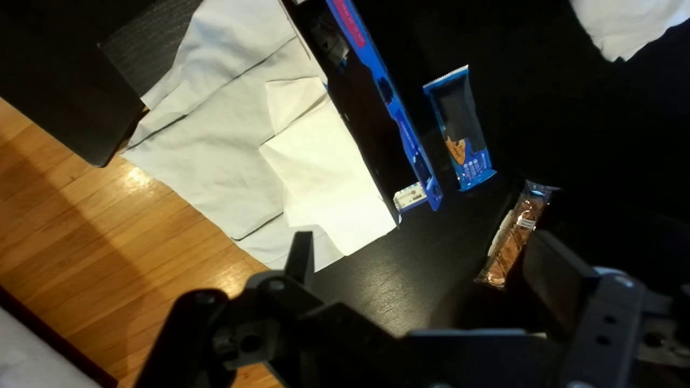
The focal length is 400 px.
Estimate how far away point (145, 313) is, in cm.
152.6
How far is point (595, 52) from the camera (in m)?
0.427
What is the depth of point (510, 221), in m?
0.503
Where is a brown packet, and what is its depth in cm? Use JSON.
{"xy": [512, 237], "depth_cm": 50.2}
